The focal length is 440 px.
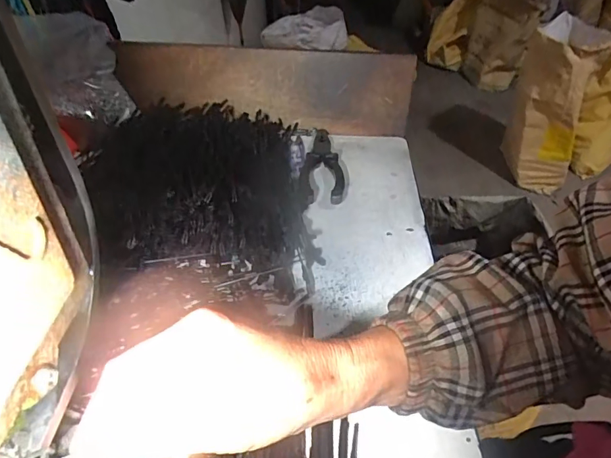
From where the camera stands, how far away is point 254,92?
60.9 cm

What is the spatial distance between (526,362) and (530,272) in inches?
2.43

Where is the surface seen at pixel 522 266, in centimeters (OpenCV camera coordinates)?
(15.0, 2.6, 29.8)

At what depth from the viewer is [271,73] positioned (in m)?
0.593

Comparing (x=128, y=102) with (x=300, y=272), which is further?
(x=128, y=102)

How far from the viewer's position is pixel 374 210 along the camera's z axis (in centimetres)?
48.0

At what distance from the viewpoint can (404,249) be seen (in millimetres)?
429

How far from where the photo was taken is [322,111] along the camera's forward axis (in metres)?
0.616

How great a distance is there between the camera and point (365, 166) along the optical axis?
0.558 meters

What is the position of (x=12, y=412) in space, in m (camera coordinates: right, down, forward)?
(-0.090, 0.057, 0.142)

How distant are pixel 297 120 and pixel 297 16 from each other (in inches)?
91.06

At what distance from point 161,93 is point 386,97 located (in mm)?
300

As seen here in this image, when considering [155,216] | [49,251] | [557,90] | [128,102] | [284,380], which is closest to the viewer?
[49,251]

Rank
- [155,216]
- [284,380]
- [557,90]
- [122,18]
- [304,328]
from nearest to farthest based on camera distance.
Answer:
[284,380]
[304,328]
[155,216]
[122,18]
[557,90]

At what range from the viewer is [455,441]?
0.281 meters

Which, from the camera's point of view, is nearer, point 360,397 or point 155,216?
point 360,397

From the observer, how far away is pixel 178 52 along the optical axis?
22.49 inches

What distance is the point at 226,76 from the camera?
0.593 metres

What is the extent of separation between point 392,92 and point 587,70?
153.1 cm

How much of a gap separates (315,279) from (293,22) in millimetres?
2639

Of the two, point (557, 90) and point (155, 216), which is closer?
point (155, 216)

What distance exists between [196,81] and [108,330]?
1.169 ft

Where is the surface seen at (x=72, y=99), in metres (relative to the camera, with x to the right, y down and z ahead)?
(-0.274, -0.153, 0.540)
